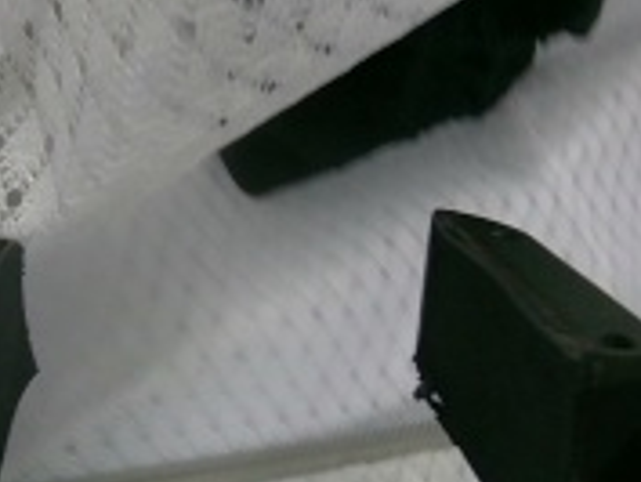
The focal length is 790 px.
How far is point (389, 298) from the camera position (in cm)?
17.5

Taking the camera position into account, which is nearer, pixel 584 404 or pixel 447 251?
pixel 584 404

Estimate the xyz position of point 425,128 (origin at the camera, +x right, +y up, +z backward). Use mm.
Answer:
(23, 26, -191)

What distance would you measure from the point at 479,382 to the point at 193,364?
76 millimetres

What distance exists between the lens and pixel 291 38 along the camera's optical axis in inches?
3.81

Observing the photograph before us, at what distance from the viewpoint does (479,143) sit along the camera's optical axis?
0.199 m

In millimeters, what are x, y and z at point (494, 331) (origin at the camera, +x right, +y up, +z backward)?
(17, -9, -87)

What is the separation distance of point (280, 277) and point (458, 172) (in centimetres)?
5.3

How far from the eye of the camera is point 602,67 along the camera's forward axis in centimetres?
22.1

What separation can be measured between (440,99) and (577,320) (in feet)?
0.371

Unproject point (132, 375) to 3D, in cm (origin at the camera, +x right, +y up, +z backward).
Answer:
(-3.6, -2.6, -14.7)

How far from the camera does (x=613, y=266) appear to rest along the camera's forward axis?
0.665 ft

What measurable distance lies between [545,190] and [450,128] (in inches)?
1.03

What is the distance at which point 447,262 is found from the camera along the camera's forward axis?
3.76 inches

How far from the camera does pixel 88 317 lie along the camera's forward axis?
0.485ft

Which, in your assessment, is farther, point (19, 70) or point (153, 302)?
point (153, 302)

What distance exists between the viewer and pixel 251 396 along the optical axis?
0.512 feet

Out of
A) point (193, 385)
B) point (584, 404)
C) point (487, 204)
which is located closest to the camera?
point (584, 404)

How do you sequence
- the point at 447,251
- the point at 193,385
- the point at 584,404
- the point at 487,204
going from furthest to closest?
the point at 487,204, the point at 193,385, the point at 447,251, the point at 584,404

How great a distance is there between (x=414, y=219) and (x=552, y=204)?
3.6 cm

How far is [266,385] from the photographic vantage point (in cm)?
15.8

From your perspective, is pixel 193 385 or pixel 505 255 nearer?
pixel 505 255

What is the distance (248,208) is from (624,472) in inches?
4.15
